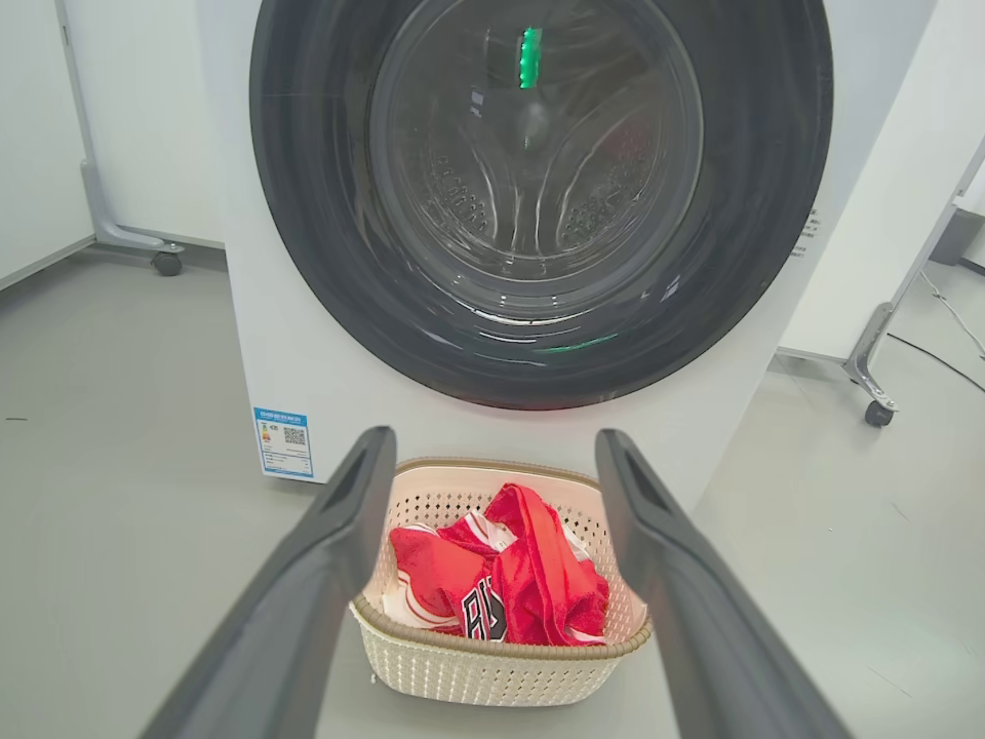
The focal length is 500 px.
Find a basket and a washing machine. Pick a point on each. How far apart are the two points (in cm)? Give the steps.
Basket: at (437, 665), depth ≈ 41.3 cm
Washing machine: at (538, 178), depth ≈ 50.8 cm
Difference across the image ≈ 45.2 cm
Depth difference = 50.8 − 41.3 = 9.5 cm
Total distance = √(difference across the image² + depth difference²) = √(45.2² + 9.5²) = 46.2 cm
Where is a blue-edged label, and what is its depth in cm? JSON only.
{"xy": [282, 427], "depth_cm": 63.9}
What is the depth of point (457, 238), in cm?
53.3
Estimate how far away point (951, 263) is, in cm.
280.8
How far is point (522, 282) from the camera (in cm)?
53.6
